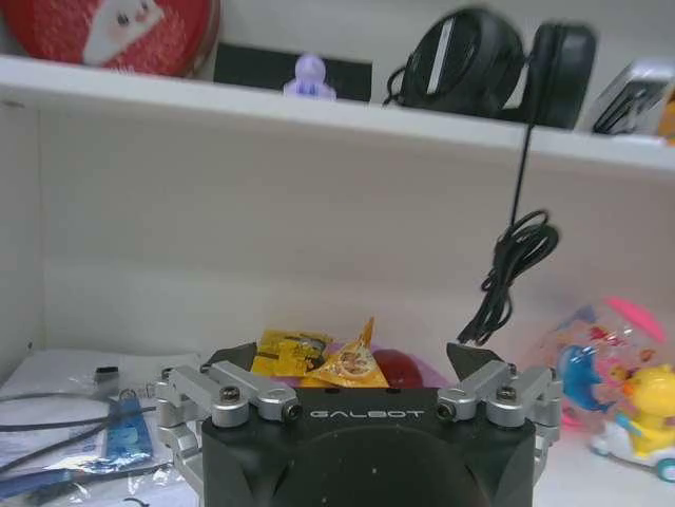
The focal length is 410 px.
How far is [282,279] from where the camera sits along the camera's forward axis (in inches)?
21.37

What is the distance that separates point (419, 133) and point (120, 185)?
0.388 m

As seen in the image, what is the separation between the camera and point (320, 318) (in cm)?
55.7

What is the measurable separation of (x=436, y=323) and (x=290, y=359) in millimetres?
215

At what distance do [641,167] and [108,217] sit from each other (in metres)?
0.562

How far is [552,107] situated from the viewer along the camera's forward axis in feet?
1.040

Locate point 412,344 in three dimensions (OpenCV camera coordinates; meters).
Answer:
(0.110, 0.122, 0.574)

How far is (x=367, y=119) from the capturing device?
0.944 ft

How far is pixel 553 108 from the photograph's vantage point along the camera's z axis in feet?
1.041

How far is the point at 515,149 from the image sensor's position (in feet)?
1.018

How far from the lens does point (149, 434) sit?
0.386 metres

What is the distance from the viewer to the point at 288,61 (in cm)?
40.0

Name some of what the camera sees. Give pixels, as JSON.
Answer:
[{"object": "black cable", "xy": [512, 265]}]

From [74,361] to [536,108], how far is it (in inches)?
22.24

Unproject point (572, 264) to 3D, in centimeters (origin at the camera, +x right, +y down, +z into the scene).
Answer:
(32.9, 1.0, 56.6)
